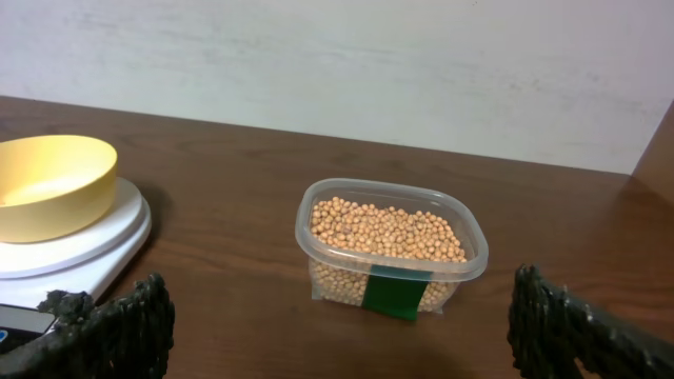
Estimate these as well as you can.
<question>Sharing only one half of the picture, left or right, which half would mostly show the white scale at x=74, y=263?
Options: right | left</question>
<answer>left</answer>
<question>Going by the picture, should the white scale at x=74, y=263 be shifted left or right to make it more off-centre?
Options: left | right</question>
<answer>left</answer>
